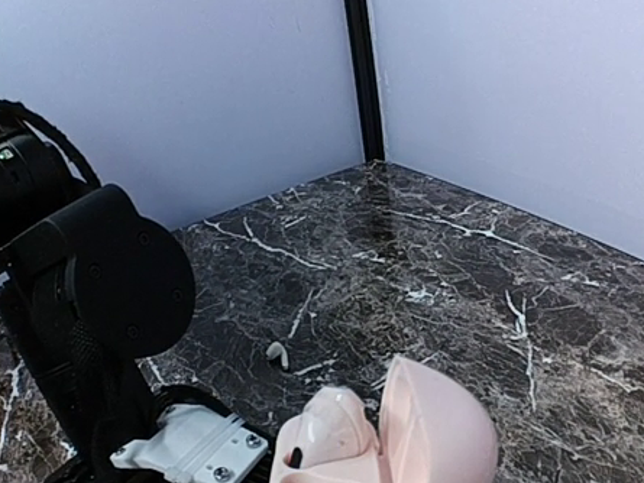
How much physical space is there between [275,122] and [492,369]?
60.1 centimetres

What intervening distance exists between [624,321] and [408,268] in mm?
249

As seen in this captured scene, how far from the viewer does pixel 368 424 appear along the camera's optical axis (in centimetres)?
9.1

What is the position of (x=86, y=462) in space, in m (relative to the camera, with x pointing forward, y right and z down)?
(0.227, -0.127, 0.117)

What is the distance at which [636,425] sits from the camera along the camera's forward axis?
0.31 meters

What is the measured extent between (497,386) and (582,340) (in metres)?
0.10

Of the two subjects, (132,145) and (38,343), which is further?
(132,145)

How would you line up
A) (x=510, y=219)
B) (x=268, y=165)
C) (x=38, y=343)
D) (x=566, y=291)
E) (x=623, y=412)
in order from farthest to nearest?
(x=268, y=165) → (x=510, y=219) → (x=566, y=291) → (x=623, y=412) → (x=38, y=343)

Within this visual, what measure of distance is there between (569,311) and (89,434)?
1.410 feet

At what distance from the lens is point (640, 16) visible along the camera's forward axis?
1.421ft

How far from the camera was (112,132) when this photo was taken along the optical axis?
27.97 inches

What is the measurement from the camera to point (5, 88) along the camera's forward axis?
1.971ft

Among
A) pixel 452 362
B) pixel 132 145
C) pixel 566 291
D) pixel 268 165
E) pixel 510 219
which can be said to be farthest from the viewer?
pixel 268 165

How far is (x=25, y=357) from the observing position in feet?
0.72

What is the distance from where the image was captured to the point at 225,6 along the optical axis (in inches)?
29.08

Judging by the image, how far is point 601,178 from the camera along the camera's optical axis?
557 millimetres

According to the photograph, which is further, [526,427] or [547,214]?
[547,214]

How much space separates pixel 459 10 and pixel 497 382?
541 millimetres

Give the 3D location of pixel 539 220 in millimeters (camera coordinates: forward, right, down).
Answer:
(625, 292, -31)

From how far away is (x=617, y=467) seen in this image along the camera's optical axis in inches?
11.10

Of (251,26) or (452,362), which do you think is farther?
(251,26)

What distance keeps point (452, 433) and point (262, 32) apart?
2.695 ft

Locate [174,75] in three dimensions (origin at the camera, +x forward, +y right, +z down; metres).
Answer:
(0.735, -0.233, -0.264)
